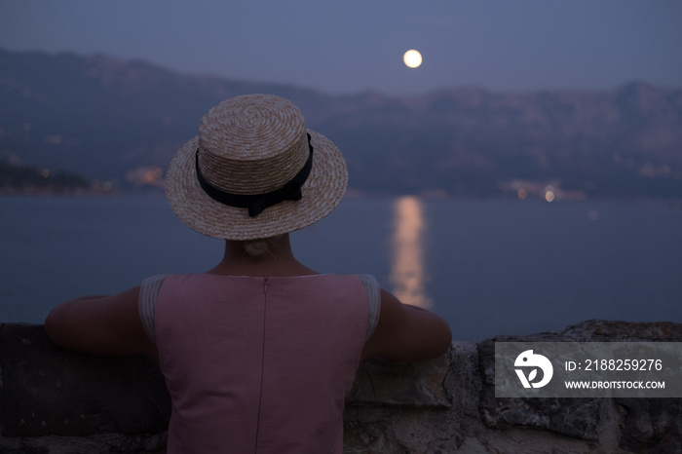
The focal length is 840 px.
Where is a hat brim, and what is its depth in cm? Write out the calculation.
Pixel: (273, 215)
Edge pixels: (171, 206), (345, 190)
Size in pixels = √((345 - 171)² + (206 - 190)²) = 175 px
Actual size ≈ 29.2 cm
Distance = focal length × actual size / size in pixels = 840 × 29.2 / 175 = 140.2 cm
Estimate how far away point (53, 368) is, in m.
1.54
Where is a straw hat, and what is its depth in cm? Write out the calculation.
Pixel: (255, 170)
Edge pixels: (166, 182), (343, 161)
Size in pixels = √((343 - 166)² + (182 - 161)²) = 178 px
Actual size ≈ 29.3 cm
Distance = focal length × actual size / size in pixels = 840 × 29.3 / 178 = 138.3 cm
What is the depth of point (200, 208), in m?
1.39
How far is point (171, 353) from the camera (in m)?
1.30
